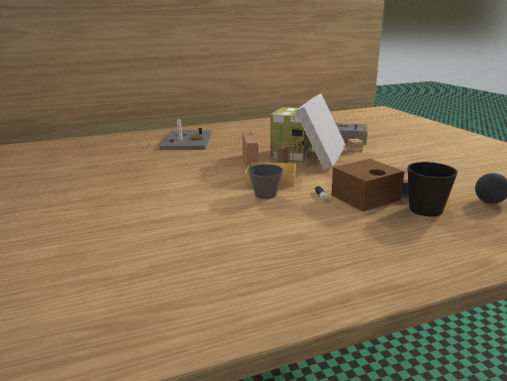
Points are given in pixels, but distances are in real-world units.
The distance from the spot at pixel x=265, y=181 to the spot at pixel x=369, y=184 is 18.8 centimetres.
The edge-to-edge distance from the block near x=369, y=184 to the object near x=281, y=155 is 17.1 centimetres.
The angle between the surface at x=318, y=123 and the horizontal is 62°.
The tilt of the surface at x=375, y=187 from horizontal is 90°.
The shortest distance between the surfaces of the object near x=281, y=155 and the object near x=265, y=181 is 11.3 centimetres.
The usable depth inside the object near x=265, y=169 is 5.0 centimetres.
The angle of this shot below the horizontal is 23°.
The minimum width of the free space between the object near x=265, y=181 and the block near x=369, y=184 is 9.4 centimetres.
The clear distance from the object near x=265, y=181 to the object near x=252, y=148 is 9.6 centimetres.
